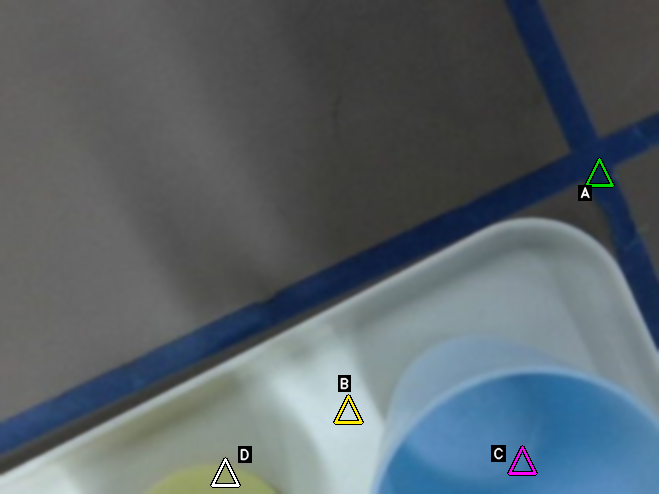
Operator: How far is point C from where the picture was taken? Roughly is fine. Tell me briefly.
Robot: Close to 0.24 m.
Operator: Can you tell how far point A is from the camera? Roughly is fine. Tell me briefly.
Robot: About 0.24 m from the camera.
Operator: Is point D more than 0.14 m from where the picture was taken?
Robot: Yes.
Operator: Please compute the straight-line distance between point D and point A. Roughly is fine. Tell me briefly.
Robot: Best guess: 0.16 m.
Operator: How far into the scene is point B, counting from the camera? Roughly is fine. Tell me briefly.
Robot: Around 0.24 m.
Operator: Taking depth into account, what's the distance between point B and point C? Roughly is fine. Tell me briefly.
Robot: 0.06 m
